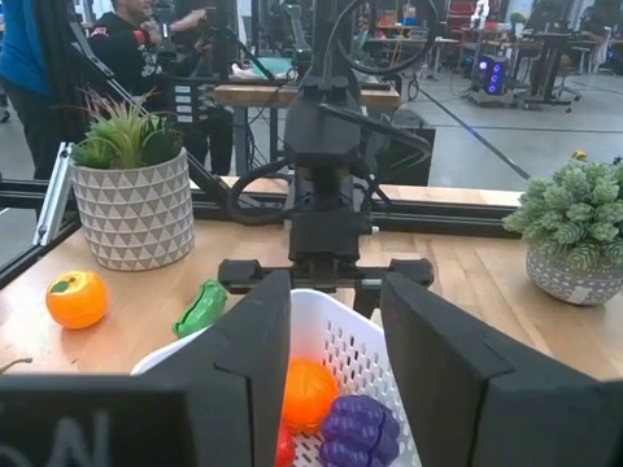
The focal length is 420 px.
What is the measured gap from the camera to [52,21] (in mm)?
517

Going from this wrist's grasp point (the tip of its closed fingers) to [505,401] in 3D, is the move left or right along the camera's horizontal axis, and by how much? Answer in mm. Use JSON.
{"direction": "right", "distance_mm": 20}

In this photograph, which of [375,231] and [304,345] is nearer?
[304,345]

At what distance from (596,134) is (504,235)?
4.810 metres

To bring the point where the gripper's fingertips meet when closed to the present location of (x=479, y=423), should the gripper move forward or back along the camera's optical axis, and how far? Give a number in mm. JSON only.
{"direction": "back", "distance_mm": 46}

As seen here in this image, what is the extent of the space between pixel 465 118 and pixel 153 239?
5.016m

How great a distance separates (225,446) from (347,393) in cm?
28.2

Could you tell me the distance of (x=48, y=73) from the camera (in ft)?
1.784

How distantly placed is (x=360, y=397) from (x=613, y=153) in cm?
461.4

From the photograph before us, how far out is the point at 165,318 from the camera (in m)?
0.416

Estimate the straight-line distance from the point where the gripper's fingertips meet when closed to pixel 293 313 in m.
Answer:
0.211

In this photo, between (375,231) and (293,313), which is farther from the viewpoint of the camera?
(375,231)

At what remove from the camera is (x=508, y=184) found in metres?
3.162

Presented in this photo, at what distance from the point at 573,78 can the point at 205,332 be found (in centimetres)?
645.3

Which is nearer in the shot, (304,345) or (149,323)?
(304,345)

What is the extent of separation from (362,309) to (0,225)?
3.003 m

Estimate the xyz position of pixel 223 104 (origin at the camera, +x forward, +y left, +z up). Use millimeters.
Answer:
(1872, 397, 583)

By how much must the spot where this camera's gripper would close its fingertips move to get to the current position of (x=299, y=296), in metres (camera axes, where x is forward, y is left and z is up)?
(0.204, 0.016, -0.029)

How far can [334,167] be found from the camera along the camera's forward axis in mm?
335

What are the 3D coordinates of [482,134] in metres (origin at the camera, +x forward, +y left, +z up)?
(4.442, -1.781, 1.040)

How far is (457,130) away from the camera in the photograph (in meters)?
4.665

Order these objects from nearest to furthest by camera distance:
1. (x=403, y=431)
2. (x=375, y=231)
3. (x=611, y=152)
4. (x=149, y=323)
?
(x=403, y=431) < (x=149, y=323) < (x=375, y=231) < (x=611, y=152)

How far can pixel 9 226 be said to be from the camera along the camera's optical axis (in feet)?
8.391

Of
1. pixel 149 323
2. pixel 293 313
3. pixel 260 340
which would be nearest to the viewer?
pixel 260 340

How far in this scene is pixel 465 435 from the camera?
6.8 cm

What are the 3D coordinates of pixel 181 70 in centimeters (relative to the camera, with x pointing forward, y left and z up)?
(193.2, 61.3, 76.4)

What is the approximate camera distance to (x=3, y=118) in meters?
4.278
